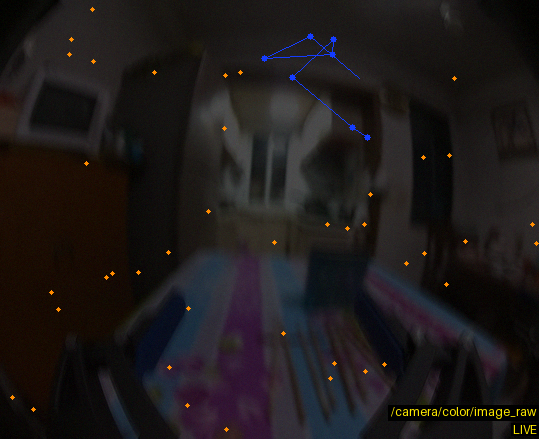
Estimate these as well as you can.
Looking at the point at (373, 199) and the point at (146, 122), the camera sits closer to the point at (146, 122).
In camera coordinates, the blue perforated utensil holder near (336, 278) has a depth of 16 inches.
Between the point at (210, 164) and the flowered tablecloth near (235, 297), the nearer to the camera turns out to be the flowered tablecloth near (235, 297).
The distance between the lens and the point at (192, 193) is 40 inches.
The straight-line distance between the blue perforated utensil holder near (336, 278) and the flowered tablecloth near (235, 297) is 9 inches.
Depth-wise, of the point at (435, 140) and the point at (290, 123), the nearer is the point at (435, 140).
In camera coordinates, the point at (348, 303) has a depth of 17 inches.
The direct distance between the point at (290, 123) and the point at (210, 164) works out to 101 inches.
